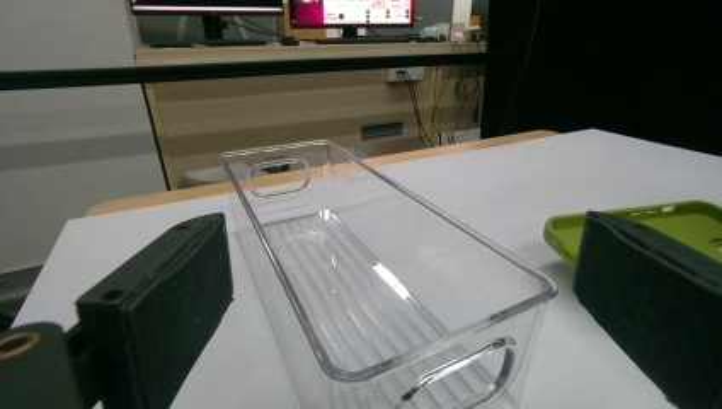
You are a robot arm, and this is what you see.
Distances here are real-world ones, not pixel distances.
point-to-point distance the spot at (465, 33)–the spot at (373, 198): 1734 mm
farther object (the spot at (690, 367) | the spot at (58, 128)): the spot at (58, 128)
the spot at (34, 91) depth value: 1083 mm
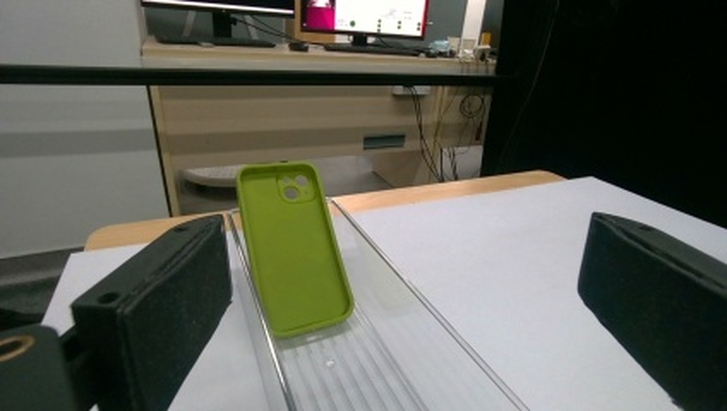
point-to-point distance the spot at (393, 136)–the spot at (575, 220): 1245 mm
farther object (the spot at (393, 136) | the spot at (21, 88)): the spot at (393, 136)
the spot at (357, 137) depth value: 1639 mm
